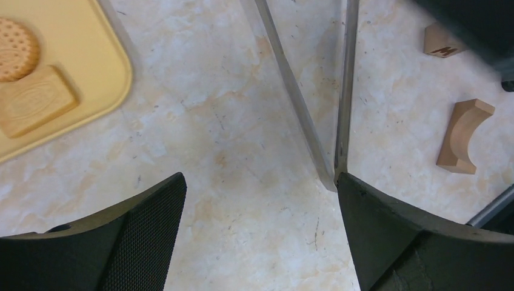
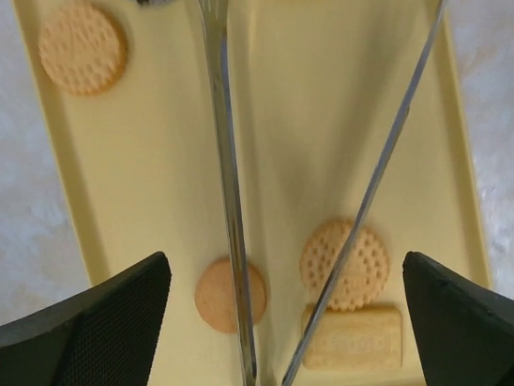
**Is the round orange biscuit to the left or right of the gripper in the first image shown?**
Left

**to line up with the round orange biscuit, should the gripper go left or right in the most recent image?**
Left

